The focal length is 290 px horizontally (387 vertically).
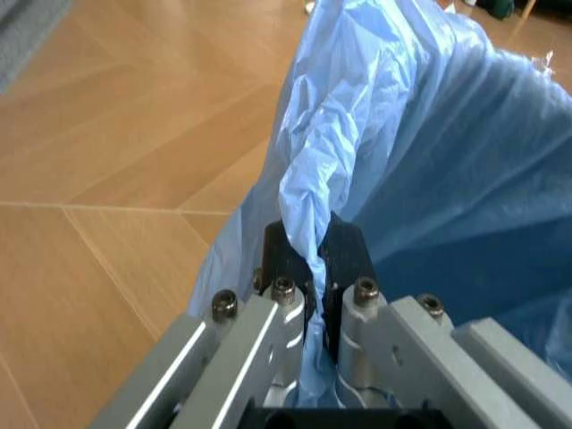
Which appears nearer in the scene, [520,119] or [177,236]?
[520,119]

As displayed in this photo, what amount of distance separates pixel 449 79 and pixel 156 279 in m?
0.443

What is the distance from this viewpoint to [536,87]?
15.9 cm

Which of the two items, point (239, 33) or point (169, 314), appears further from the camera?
point (239, 33)

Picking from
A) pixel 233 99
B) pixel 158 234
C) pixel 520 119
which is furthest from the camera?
pixel 233 99

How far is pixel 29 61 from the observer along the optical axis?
0.687 meters

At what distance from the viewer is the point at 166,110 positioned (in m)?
0.685

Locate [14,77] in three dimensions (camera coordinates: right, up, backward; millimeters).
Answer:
(-605, 235, -648)

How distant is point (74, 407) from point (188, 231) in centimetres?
24.4

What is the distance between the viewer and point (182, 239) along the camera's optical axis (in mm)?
511

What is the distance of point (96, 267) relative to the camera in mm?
455

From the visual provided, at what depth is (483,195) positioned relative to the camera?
0.609ft

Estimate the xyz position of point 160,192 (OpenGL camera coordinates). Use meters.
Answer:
(-0.236, 0.034, -0.555)

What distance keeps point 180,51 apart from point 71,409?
722mm

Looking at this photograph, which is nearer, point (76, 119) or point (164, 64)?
point (76, 119)

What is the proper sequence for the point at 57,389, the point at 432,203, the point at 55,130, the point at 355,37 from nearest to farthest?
the point at 355,37, the point at 432,203, the point at 57,389, the point at 55,130

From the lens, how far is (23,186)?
0.505 meters

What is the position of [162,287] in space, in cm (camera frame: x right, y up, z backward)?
(-19.2, -8.4, -45.7)

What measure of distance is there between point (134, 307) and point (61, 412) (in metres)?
0.122

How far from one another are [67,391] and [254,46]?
2.747ft

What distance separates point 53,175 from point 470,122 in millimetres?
643

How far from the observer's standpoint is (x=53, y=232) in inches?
18.54

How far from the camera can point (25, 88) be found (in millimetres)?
635
